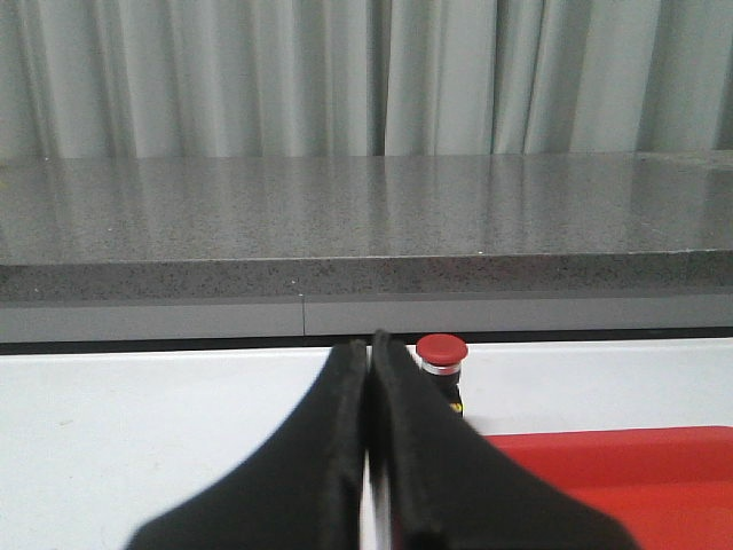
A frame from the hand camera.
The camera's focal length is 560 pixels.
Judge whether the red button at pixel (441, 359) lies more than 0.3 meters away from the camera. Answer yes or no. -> Yes
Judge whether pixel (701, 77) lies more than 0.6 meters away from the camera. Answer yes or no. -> Yes
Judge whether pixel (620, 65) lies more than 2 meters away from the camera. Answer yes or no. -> No
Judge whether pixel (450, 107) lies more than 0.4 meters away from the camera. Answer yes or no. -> Yes
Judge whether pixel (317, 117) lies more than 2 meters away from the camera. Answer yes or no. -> No
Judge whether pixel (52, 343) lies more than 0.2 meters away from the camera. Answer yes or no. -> Yes
